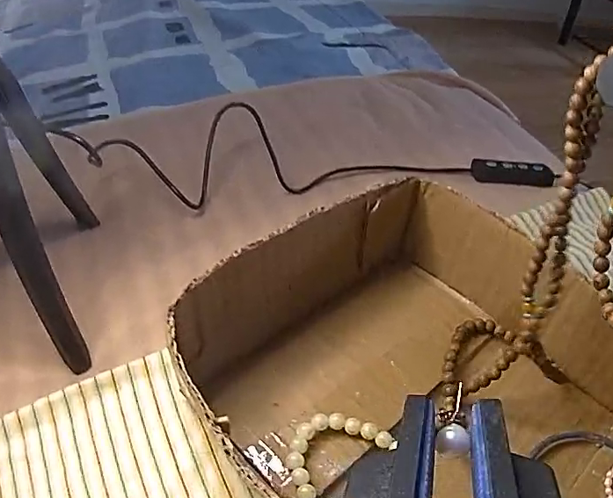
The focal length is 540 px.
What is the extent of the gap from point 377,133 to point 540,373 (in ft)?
0.850

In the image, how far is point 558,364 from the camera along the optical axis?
0.268 m

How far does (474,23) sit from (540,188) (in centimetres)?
159.3

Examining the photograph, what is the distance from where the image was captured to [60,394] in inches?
9.90

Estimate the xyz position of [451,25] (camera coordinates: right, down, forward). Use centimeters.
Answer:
(46.4, -77.8, 171.7)

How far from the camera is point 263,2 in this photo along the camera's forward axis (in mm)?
771

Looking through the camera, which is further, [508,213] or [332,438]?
[508,213]

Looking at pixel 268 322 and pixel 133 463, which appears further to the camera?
pixel 268 322

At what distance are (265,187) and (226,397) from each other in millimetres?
180

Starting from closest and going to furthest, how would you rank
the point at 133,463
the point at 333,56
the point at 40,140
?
1. the point at 133,463
2. the point at 40,140
3. the point at 333,56

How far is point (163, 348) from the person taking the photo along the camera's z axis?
0.288 m

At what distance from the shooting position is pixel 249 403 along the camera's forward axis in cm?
25.2

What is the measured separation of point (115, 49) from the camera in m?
0.614

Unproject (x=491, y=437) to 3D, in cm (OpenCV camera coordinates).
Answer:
(3.6, 3.8, 9.9)

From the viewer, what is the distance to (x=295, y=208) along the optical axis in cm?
37.8

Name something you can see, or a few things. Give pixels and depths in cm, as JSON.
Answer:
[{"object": "cardboard box", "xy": [305, 285], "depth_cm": 28.1}]

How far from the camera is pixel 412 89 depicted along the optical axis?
0.530 meters

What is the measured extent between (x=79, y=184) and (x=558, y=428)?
366 millimetres
